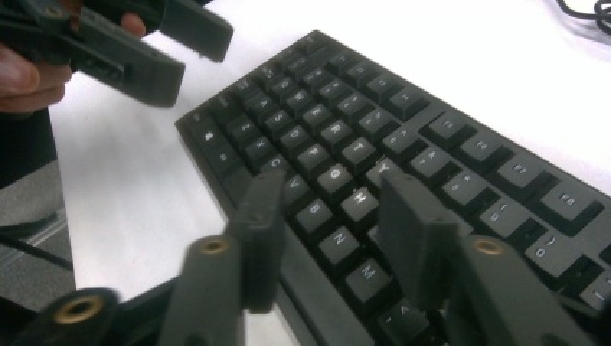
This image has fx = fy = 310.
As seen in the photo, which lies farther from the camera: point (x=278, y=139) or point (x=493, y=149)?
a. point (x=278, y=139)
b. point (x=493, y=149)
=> a.
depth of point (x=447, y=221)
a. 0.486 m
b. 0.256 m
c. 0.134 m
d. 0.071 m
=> d.
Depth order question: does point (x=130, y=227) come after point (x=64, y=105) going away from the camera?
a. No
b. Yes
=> a.
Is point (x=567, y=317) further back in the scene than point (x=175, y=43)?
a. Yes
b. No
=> b.
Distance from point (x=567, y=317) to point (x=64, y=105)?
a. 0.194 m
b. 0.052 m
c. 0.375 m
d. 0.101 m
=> c.
